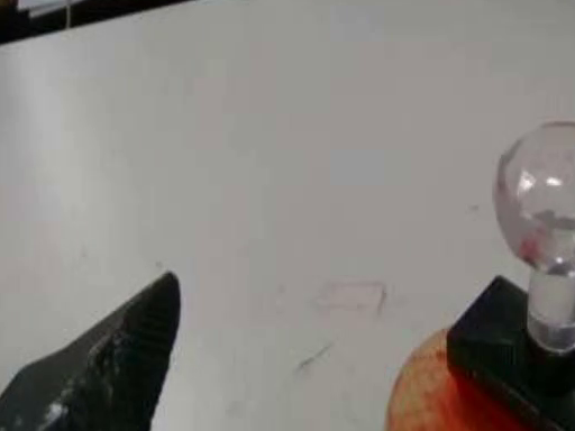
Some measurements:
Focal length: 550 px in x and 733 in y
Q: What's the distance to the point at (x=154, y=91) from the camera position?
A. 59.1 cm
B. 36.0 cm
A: B
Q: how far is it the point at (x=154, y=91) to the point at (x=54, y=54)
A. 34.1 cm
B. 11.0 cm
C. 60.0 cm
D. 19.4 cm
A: B
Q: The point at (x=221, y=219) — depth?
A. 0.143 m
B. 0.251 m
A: B
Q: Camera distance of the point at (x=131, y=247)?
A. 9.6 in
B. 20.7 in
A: A
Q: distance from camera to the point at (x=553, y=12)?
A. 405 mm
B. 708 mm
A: A
